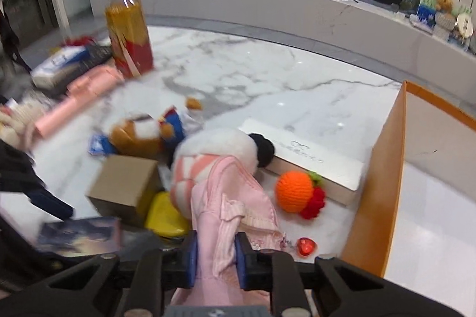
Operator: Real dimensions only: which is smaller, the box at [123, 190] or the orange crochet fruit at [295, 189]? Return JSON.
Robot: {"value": "orange crochet fruit"}
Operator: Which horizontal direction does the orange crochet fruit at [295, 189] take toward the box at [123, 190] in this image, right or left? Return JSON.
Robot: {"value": "left"}
